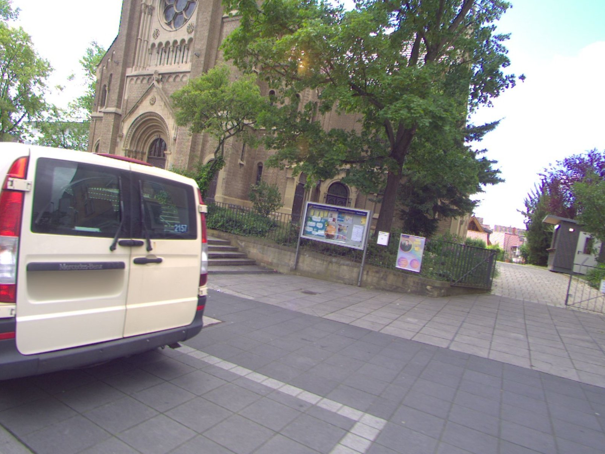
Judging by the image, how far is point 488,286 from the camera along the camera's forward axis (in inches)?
414

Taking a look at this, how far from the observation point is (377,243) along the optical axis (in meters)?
12.0

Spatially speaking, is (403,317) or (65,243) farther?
(403,317)

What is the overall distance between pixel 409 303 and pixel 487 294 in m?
3.24

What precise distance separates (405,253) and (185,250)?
25.1 feet

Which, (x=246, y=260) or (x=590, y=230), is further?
(x=590, y=230)

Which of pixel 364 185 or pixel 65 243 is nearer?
pixel 65 243

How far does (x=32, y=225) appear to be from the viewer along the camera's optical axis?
2.31 m

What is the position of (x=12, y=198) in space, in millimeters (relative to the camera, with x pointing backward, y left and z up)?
(-2312, 1873, 175)

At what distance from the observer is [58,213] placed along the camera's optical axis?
2.52m

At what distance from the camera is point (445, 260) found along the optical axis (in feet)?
36.0

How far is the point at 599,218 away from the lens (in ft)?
51.8

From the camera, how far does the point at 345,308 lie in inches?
292

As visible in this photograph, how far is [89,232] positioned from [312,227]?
8.81m

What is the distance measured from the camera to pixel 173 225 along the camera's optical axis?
10.6ft

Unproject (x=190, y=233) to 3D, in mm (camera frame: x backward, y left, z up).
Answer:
(-3373, 1030, -59)

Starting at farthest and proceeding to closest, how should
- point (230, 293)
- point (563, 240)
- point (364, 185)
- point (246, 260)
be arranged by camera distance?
point (563, 240)
point (246, 260)
point (364, 185)
point (230, 293)

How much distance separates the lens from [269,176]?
65.3 ft

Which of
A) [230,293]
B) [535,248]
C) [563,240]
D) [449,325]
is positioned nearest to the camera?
[449,325]

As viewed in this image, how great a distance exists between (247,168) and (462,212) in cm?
1359

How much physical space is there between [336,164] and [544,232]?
39.6 meters

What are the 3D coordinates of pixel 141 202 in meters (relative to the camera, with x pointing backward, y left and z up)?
(-2.89, 1.28, 0.18)

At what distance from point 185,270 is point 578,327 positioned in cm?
822
